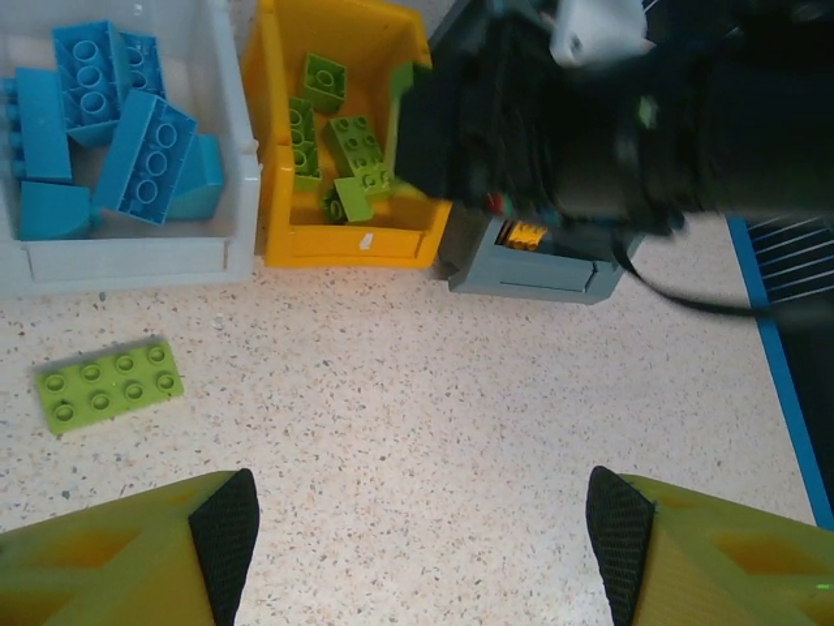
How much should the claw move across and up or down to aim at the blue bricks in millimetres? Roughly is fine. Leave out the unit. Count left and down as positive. +157, -38
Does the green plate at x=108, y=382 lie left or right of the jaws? left
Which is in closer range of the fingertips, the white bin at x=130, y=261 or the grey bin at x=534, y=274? white bin
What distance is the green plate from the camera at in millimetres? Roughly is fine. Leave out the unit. 266
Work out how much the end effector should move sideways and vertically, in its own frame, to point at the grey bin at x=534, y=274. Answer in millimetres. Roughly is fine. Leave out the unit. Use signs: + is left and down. -83, +77
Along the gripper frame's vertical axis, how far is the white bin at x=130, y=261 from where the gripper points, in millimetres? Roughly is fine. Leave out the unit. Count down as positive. +22
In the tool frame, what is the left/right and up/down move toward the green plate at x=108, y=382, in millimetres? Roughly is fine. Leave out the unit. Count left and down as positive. +167, +81
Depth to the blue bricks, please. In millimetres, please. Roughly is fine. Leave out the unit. 260
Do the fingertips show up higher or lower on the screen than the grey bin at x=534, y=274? lower
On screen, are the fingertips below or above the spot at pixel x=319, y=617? above
